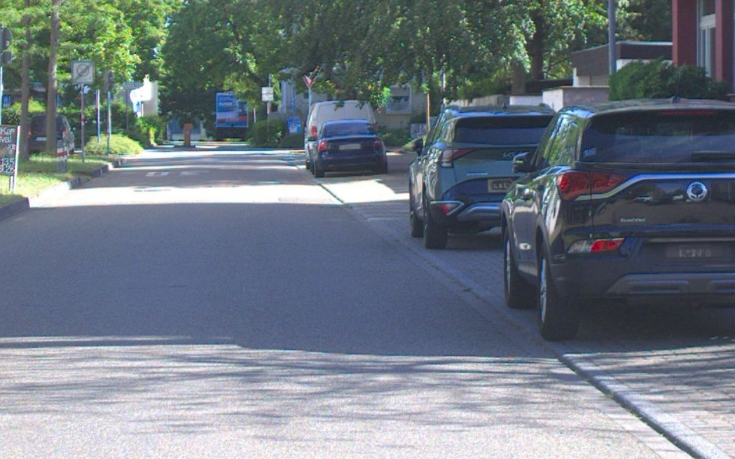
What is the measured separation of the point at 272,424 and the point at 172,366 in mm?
2724

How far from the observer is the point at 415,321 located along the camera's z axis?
1790 centimetres

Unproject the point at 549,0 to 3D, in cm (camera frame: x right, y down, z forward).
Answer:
(431, -539, 5696)

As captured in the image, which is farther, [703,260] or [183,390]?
[703,260]

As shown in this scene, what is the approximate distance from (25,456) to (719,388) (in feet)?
15.0

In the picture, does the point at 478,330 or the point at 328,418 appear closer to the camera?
the point at 328,418

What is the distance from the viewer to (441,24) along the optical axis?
2179 inches

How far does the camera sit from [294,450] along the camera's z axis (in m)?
11.0

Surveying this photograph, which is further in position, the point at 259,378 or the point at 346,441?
the point at 259,378

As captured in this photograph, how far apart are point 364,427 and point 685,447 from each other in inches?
61.5

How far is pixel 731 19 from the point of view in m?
42.0

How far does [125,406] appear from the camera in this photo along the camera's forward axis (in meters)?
12.6

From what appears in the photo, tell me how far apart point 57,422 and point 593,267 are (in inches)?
187

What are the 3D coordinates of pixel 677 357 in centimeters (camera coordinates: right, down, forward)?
(196, 80, 1531)

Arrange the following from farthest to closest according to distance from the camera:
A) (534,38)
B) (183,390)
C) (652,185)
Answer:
(534,38), (652,185), (183,390)

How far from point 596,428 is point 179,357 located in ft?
12.6

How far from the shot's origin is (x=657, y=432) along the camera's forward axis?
12045mm

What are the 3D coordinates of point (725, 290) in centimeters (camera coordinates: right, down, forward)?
(230, 39, 1555)

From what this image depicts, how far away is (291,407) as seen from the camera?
1280 centimetres

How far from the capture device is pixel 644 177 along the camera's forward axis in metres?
15.6

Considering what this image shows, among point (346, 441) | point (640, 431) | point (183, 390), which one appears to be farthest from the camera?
point (183, 390)

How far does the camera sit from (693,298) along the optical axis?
15.6m

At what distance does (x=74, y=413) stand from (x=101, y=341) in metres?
3.81
